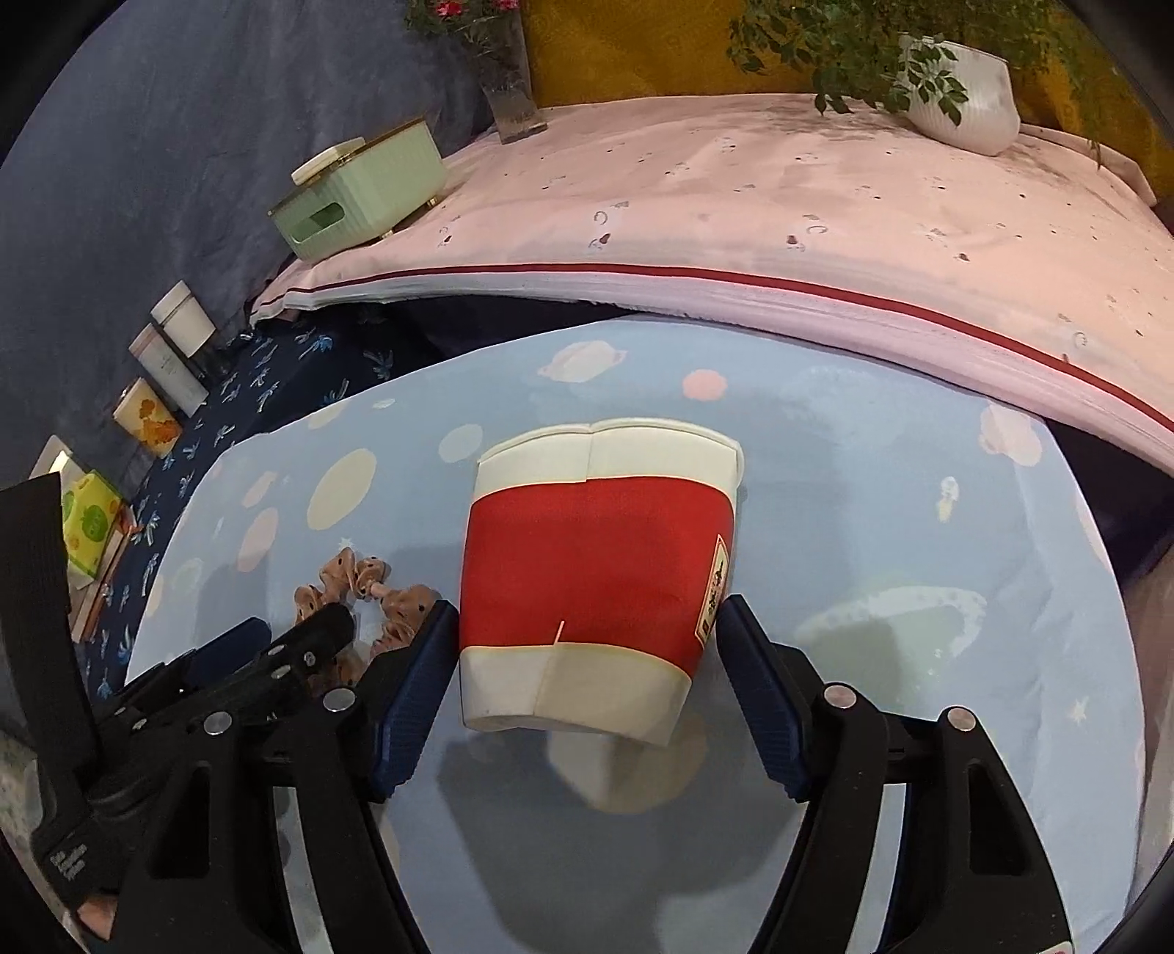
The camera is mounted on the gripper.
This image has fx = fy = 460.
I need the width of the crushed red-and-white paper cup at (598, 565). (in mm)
About 68 mm.
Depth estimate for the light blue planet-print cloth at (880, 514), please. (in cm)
About 13.2 cm.
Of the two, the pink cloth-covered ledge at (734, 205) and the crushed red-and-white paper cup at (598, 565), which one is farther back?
The pink cloth-covered ledge.
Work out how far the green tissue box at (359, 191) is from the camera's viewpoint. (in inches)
About 13.2 in.
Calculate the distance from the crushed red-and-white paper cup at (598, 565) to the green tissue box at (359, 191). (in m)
About 0.455 m.
